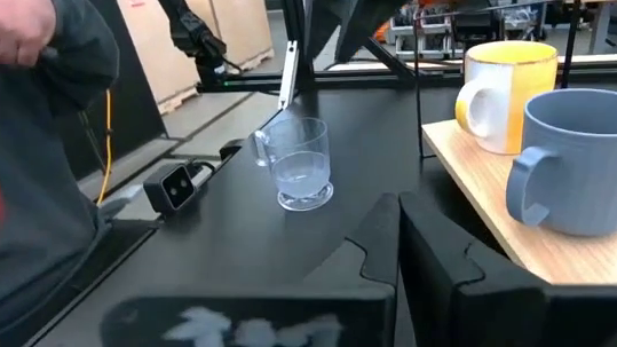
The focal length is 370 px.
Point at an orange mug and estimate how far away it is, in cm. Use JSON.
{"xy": [504, 94], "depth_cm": 34.9}
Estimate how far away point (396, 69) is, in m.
0.751
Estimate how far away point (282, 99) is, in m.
0.730
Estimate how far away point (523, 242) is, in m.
0.278
